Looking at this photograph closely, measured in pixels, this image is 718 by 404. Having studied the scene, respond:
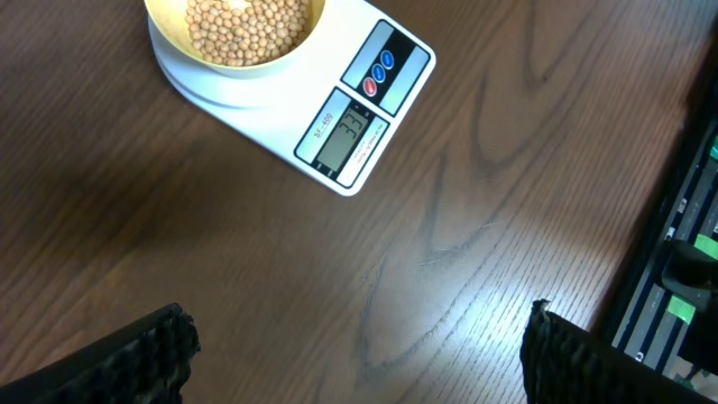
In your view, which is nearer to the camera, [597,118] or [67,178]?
[67,178]

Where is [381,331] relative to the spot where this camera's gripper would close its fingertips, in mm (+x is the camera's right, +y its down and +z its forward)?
(18, 76, 214)

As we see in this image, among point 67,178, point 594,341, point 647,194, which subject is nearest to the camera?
point 594,341

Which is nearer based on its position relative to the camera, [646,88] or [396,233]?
[396,233]

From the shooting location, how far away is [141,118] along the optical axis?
0.30 m

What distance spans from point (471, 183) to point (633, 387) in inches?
10.83

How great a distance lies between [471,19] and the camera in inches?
13.53

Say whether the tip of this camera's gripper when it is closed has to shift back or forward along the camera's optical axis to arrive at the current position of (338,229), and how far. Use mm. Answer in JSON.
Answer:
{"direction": "forward", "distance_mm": 218}

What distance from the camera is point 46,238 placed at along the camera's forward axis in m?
0.29

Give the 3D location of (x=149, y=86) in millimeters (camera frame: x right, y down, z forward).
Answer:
(-181, -98, 308)

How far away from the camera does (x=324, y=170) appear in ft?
0.98

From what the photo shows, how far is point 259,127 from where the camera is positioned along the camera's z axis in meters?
0.29

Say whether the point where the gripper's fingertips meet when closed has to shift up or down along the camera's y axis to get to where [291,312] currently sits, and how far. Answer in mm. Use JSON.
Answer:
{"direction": "down", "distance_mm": 58}

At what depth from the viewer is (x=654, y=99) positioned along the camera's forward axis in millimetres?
357

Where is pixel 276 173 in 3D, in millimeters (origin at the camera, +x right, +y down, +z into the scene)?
(-73, -25, 312)

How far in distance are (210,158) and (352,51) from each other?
150 millimetres

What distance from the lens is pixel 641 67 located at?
0.36 m

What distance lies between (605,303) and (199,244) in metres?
0.36

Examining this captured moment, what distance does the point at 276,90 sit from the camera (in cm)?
28.7

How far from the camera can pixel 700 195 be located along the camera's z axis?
0.33 meters

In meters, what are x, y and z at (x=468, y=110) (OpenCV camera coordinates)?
(0.098, -0.084, 0.335)

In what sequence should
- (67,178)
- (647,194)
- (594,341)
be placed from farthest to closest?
(647,194) → (67,178) → (594,341)

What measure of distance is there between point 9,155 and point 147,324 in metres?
0.32

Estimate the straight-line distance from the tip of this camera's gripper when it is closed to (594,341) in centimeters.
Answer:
5.4

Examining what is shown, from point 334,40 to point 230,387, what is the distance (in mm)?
296

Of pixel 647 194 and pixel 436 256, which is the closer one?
pixel 436 256

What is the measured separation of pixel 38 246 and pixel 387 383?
303 mm
